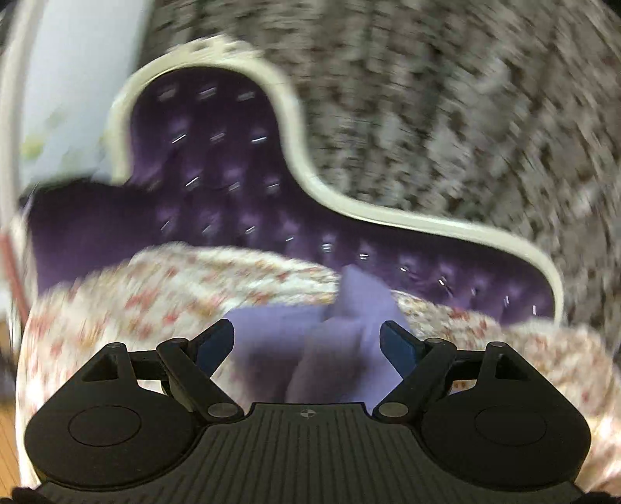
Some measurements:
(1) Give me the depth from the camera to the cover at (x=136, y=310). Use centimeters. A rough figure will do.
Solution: 41 cm
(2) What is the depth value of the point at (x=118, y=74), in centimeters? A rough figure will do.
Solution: 48 cm
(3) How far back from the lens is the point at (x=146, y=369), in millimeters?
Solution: 84 mm
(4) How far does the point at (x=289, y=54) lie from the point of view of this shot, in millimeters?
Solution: 574 mm
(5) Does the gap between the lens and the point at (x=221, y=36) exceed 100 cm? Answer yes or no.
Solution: no
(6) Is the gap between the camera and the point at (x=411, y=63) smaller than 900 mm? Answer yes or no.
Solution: yes
